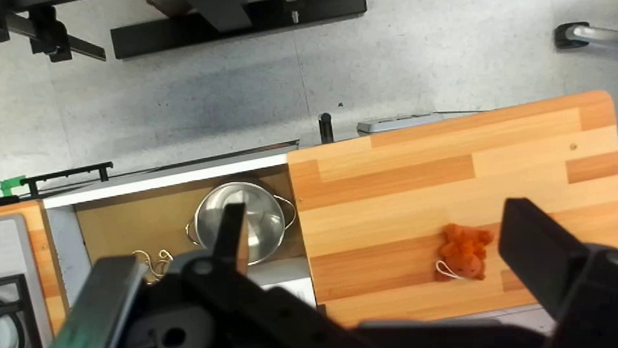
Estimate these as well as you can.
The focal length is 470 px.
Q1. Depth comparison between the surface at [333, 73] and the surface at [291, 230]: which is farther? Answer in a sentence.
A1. Ranking the surface at [333, 73] and the surface at [291, 230] by depth, the farther comes out as the surface at [333, 73].

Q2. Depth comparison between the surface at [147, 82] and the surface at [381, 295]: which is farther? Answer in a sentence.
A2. Ranking the surface at [147, 82] and the surface at [381, 295] by depth, the farther comes out as the surface at [147, 82].

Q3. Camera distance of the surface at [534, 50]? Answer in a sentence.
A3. The camera is separated from the surface at [534, 50] by 1.085 meters.

